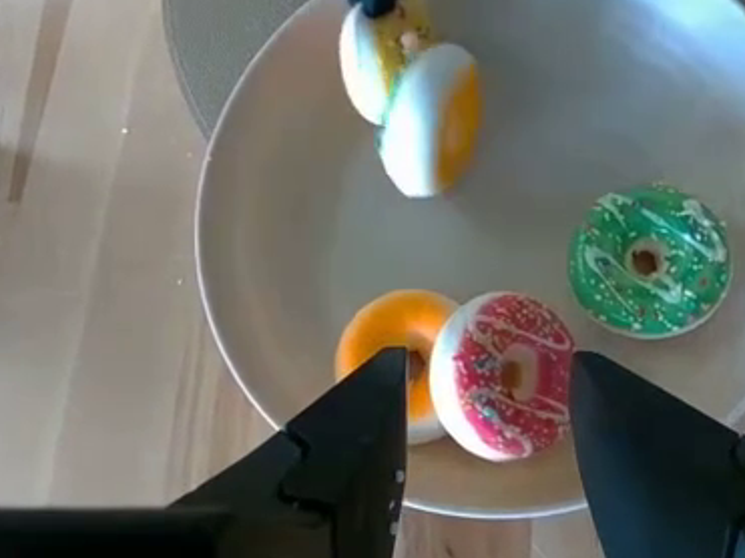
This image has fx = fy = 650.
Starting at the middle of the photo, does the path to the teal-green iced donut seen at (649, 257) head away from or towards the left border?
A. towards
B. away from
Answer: B
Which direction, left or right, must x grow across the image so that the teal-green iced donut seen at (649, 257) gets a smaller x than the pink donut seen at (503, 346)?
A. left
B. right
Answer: A
